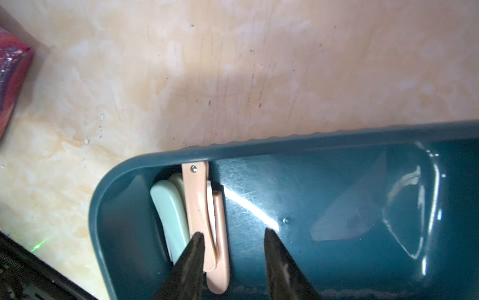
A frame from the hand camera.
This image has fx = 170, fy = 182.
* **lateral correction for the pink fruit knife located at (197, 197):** left
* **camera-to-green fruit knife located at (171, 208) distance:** 13.6 cm
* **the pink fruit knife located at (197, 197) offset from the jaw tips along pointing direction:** 3.8 cm
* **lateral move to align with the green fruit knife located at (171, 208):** 5.3 cm left
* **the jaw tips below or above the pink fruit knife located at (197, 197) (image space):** below
